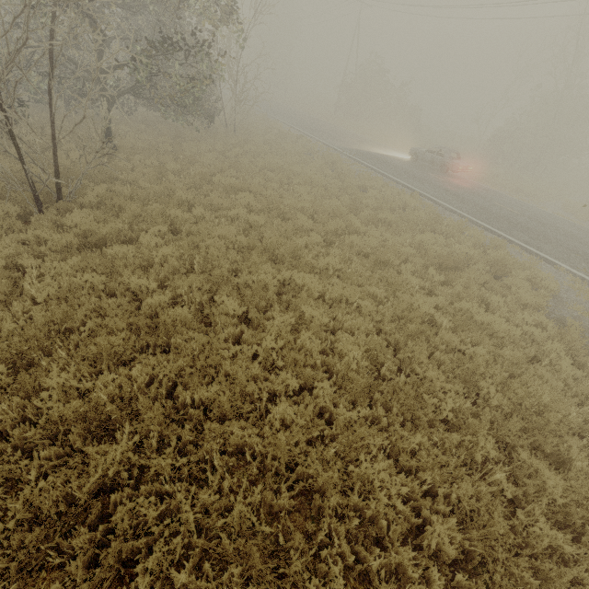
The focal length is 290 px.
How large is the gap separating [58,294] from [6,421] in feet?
7.65

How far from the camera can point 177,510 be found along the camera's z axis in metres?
3.31

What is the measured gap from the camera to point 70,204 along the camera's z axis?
7930mm

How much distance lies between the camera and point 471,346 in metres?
6.45

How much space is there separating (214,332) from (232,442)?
84.1 inches

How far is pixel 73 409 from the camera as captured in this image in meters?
3.59

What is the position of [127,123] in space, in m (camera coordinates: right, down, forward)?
(-9.53, -9.74, 16.80)

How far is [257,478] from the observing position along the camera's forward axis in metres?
3.87

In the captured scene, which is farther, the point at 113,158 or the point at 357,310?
the point at 113,158

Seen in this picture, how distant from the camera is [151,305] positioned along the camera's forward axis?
5730mm

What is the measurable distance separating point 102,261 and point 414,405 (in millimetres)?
6659

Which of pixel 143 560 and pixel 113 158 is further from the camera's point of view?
pixel 113 158

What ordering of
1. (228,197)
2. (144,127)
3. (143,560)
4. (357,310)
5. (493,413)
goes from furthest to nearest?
(144,127)
(228,197)
(357,310)
(493,413)
(143,560)

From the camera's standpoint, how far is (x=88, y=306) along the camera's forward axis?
16.8 ft

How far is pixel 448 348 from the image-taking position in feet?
20.1

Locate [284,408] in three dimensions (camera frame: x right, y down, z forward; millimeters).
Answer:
(-137, 1615, 4184)

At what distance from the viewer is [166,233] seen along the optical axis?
26.5 ft

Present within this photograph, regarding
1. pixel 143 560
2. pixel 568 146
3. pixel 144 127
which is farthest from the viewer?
pixel 568 146

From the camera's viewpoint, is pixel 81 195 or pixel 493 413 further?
pixel 81 195

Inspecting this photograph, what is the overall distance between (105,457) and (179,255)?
181 inches

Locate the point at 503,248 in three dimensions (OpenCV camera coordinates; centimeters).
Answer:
(710, -158, 999)

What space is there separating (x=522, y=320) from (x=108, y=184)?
12829mm
